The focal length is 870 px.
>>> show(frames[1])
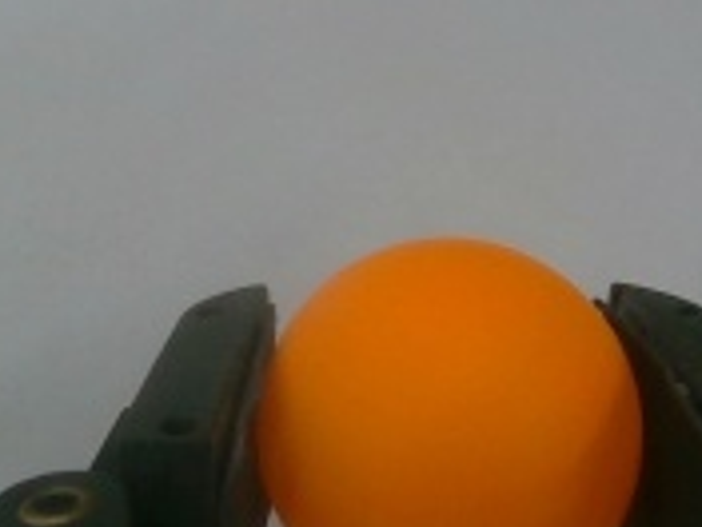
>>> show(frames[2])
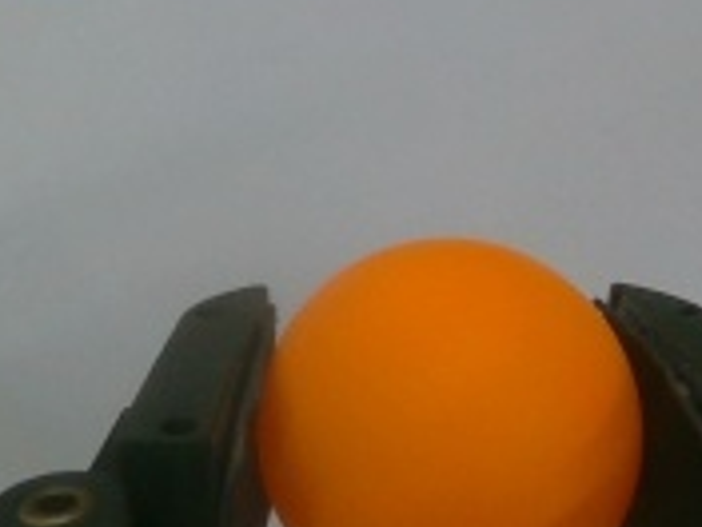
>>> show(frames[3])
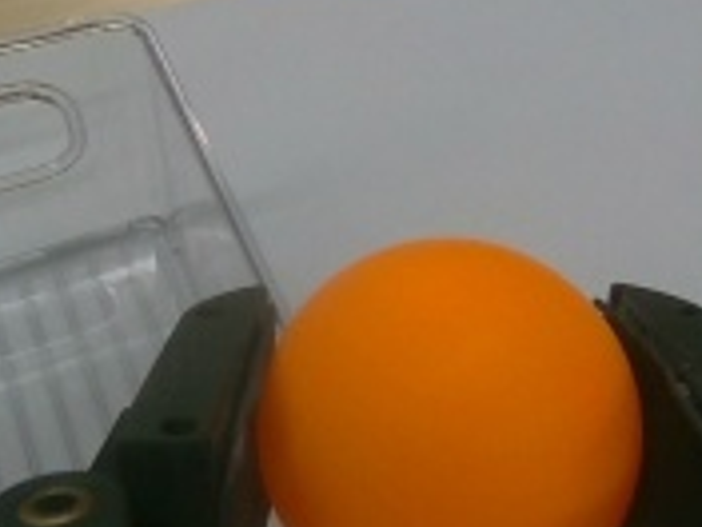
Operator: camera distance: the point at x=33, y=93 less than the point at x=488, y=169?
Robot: Yep.
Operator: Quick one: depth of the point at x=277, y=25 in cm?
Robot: 32.9
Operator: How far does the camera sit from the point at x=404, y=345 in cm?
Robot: 7.0
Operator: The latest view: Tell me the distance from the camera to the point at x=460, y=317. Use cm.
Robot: 7.0
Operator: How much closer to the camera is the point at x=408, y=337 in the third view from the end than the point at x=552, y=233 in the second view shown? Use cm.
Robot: 18.5
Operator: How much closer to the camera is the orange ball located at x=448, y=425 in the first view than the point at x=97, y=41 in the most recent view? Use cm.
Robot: 14.6
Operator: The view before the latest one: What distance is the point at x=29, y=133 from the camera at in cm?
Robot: 26.2
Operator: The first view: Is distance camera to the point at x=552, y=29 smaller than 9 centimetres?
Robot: Nope.
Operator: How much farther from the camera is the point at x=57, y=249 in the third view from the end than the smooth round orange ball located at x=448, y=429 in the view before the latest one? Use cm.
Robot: 9.1
